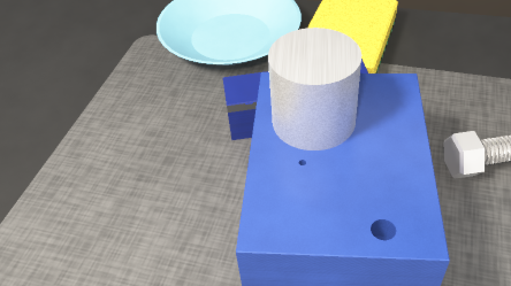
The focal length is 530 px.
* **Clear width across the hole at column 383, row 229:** 1.3 centimetres
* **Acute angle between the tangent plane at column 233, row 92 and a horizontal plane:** 0 degrees
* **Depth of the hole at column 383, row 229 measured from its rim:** 1.6 centimetres
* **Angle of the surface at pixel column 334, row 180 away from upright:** 90 degrees
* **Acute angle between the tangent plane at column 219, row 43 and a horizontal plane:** 0 degrees
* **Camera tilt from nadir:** 44 degrees
